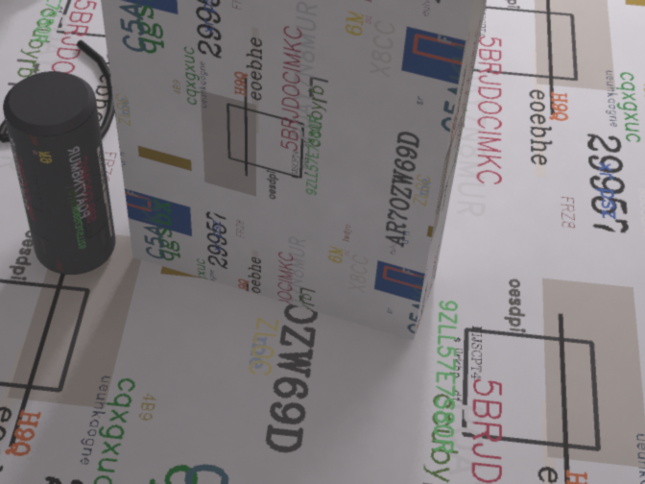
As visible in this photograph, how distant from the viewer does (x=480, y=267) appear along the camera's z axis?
2.578 ft

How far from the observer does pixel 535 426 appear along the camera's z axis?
0.710 metres

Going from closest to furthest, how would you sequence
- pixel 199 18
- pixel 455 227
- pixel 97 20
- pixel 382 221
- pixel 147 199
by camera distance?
pixel 199 18
pixel 382 221
pixel 147 199
pixel 455 227
pixel 97 20

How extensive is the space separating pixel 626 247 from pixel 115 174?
1.150 feet

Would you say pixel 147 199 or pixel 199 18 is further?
pixel 147 199

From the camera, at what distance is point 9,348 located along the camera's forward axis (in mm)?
729

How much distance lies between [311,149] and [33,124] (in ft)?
0.518

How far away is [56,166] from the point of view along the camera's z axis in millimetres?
685

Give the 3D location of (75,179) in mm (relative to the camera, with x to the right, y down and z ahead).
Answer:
(-145, -37, 698)

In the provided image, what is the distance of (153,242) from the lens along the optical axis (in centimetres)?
75.8

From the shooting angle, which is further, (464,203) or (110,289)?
(464,203)

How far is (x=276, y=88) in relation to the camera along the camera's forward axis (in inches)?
24.49

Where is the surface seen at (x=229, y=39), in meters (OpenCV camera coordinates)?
(-0.047, -0.103, 0.607)

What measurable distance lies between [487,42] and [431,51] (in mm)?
373

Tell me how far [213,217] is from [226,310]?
0.068 meters

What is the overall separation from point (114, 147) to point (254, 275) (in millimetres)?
165

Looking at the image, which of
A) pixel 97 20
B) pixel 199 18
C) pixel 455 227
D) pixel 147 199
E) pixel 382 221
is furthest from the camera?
pixel 97 20

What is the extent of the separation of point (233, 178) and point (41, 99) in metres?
0.118

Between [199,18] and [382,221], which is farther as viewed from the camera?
[382,221]

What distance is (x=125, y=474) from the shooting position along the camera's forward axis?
2.221ft

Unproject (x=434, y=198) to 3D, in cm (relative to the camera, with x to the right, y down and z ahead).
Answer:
(6.0, -2.4, 64.5)

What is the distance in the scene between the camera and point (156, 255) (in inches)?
30.21

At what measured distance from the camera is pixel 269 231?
2.335ft
